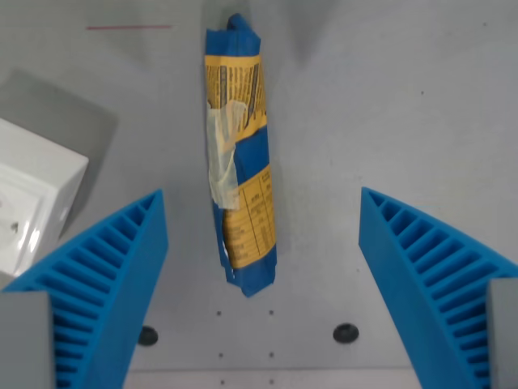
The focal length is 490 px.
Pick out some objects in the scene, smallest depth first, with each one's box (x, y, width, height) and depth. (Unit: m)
white box: [0, 119, 88, 157]; 0.251 m
blue and yellow package: [205, 14, 72, 283]; 0.275 m

